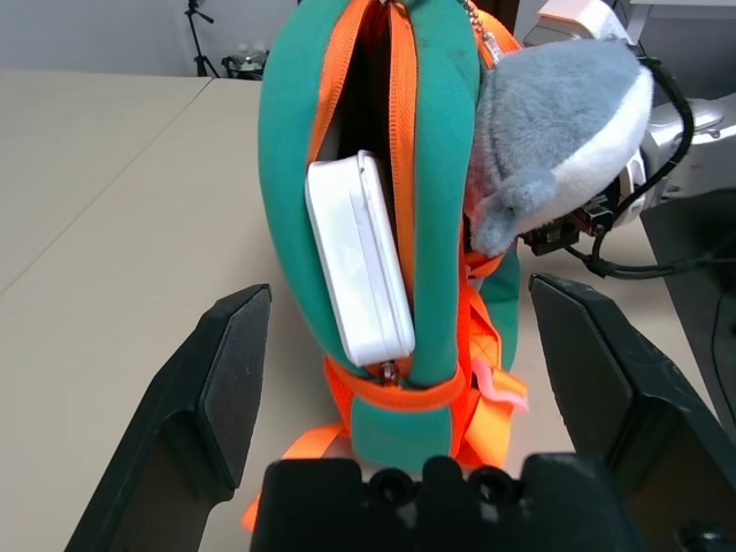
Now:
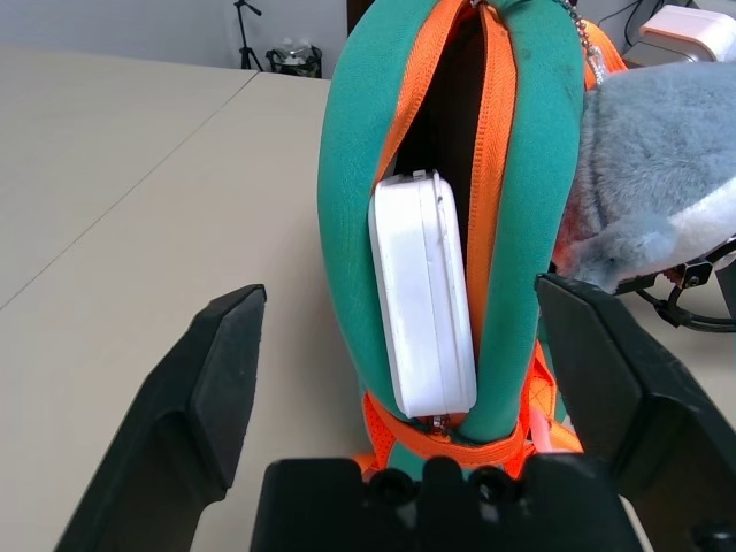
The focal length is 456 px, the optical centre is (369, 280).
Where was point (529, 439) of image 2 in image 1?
[476, 387]
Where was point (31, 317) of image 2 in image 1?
[7, 328]
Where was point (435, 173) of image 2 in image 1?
[360, 150]
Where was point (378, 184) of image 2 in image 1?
[312, 164]
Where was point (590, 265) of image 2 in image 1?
[493, 215]
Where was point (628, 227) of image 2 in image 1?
[517, 178]
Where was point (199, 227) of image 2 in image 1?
[165, 230]
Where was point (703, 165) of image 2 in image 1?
[572, 123]
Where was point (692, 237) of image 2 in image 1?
[572, 184]
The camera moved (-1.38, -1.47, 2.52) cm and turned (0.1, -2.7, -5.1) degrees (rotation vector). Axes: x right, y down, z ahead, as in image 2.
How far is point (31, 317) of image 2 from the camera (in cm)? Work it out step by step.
In image 1: (7, 328)
Lens distortion: small
Without the rotation = (7, 328) rotated by (-0.1, 2.7, 5.1) degrees = (38, 297)
Disparity in y = 297 − 317 = -20 px
Pixels from centre = 297 − 280 = 17 px
Depth = (focal length × move down − pixels from centre × move ahead) / disparity = (456 × (-1.47) − 17 × 2.52) / (-20) = (-670.32 − 42.84) / (-20) = -713.16 / (-20) = 35.7 cm
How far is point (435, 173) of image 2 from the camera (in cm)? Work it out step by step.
In image 1: (360, 150)
Lens distortion: small
Without the rotation = (360, 150) rotated by (-0.1, 2.7, 5.1) degrees = (393, 151)
Disparity in x = 393 − 435 = -42 px
Pixels from centre = 393 − 369 = 24 px
Depth = (focal length × move right − pixels from centre × move ahead) / disparity = (456 × (-1.38) − 24 × 2.52) / (-42) = (-629.28 − 60.48) / (-42) = -689.76 / (-42) = 16.4 cm
